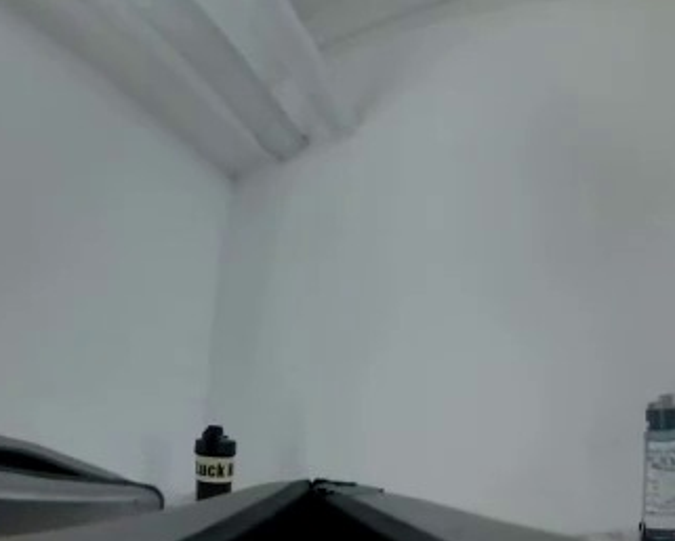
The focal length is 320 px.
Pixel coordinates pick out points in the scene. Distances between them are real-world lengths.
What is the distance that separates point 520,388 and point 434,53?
78.3 centimetres

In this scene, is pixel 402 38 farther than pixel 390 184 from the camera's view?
Yes

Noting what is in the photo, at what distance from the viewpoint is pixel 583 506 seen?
1.199ft

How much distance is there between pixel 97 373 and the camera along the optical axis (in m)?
0.611

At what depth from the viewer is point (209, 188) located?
38.06 inches

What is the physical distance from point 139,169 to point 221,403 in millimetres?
710

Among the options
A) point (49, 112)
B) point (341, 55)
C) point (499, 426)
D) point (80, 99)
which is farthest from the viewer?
point (341, 55)

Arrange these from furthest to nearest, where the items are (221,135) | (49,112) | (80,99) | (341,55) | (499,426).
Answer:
(221,135) > (341,55) > (80,99) > (49,112) > (499,426)

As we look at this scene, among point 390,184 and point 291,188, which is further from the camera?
point 291,188

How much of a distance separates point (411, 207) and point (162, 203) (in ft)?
2.357

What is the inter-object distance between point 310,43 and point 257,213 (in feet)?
1.610

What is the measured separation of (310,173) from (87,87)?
68.0cm

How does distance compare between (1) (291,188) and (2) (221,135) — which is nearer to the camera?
(1) (291,188)

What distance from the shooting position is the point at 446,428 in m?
0.504

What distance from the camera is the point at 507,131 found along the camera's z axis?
0.604 meters

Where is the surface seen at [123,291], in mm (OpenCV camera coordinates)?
(-557, 39, 722)

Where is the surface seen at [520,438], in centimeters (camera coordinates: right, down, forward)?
(31.4, 26.9, 44.8)

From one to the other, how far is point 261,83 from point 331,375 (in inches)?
34.10

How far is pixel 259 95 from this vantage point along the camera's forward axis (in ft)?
3.096

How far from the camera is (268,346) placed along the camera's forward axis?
0.711 meters

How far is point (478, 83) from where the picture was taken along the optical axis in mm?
661

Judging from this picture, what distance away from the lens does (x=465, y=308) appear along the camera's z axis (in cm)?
55.2

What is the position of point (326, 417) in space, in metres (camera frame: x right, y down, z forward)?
(-0.019, 0.300, 0.602)
